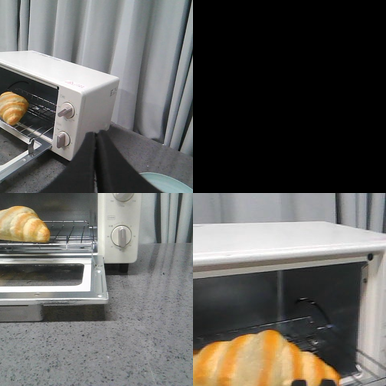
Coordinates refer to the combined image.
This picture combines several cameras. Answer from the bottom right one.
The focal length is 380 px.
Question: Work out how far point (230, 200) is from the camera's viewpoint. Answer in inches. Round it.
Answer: about 25 in

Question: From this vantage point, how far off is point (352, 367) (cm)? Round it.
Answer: about 44 cm

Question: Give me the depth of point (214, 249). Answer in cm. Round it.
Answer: about 33 cm

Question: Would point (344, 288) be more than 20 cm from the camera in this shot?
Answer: yes

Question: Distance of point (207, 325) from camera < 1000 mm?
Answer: yes

